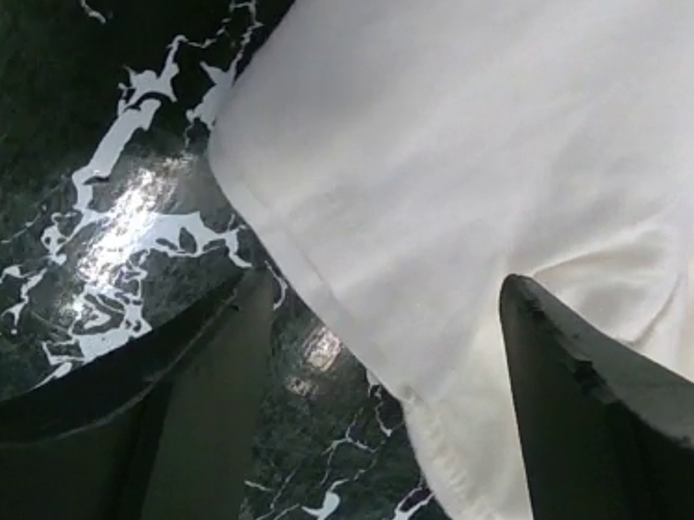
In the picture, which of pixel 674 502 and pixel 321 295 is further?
pixel 321 295

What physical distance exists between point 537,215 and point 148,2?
0.394 ft

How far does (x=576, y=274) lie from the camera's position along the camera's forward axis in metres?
0.216

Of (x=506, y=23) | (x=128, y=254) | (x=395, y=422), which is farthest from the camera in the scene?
(x=395, y=422)

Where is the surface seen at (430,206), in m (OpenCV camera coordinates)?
(0.023, -0.015, 0.198)

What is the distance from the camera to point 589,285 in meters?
0.216

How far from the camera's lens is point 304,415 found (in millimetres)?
241

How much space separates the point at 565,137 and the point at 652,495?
142mm

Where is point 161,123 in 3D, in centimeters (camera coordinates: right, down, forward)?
(-4.6, -3.4, 18.1)

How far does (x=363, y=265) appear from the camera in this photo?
20.0 cm

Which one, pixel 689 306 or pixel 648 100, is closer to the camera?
pixel 648 100

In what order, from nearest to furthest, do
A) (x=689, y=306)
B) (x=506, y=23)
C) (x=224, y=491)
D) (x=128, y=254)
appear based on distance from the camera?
1. (x=224, y=491)
2. (x=506, y=23)
3. (x=128, y=254)
4. (x=689, y=306)

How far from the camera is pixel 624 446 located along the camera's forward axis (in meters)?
0.075

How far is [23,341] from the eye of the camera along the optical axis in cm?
19.7

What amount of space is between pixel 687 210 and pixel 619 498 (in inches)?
5.87

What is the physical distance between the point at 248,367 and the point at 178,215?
0.074 metres

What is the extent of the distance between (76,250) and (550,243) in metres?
0.132

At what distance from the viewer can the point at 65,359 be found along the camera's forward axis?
0.668 ft

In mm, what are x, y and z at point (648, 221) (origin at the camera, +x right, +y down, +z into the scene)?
(88, -11, 204)

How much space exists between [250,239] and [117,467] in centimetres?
13.3

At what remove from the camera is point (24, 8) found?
159mm

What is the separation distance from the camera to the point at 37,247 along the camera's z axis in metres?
0.186

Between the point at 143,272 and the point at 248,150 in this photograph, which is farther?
the point at 143,272
